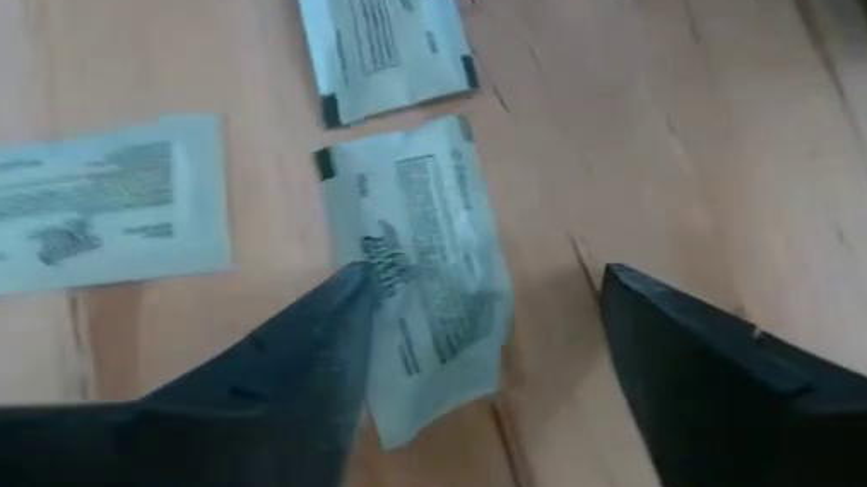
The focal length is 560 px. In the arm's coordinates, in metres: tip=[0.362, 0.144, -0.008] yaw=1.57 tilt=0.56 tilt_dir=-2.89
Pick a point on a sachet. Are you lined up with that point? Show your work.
Sachet: at (382, 248)
Spot straight below the gripper: (493, 284)
Offset right in the image ≈ -0.022 m
Offset up in the image ≈ 0.008 m
Image right, in the arm's axes = (cos(yaw), sin(yaw)) = (cos(1.57), sin(1.57)) = (0.001, 1.000)
Image up, in the arm's axes = (-sin(yaw), cos(yaw)) = (-1.000, 0.001)
Move = offset right × image right + offset up × image up = -0.022 × (0.001, 1.000) + 0.008 × (-1.000, 0.001) = (-0.008, -0.022) m
Target = tip + move = (0.362, 0.144) + (-0.008, -0.022) = (0.354, 0.122) m
Length of the move = √((-0.008)² + (-0.022)²) = 0.023 m
Lined up (within 0.02 m)? 0.023 ≥ 0.02, so no
